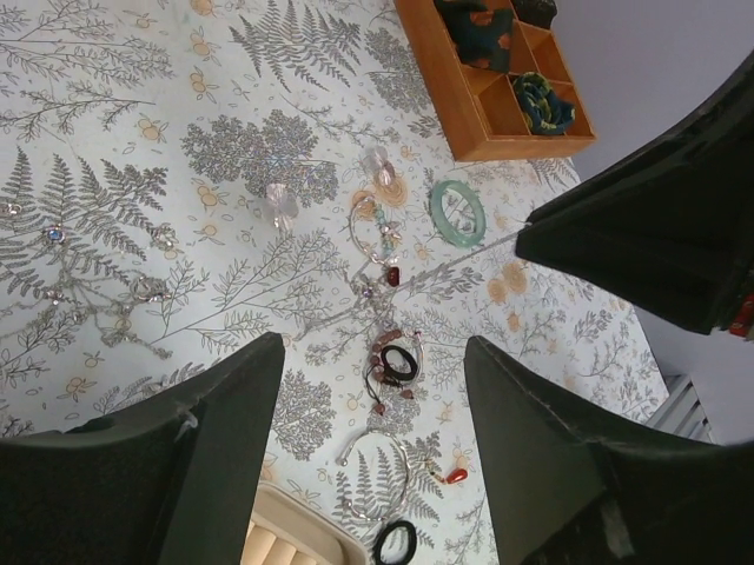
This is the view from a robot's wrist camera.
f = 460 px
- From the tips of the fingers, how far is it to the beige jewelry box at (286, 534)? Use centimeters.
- 19.0 cm
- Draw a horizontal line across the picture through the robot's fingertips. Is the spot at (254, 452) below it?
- yes
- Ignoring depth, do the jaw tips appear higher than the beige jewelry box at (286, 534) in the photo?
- yes
